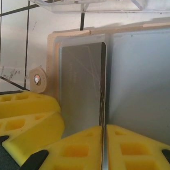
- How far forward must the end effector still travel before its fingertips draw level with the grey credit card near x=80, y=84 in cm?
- Roughly 3 centimetres.
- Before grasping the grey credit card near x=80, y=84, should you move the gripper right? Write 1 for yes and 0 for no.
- 0
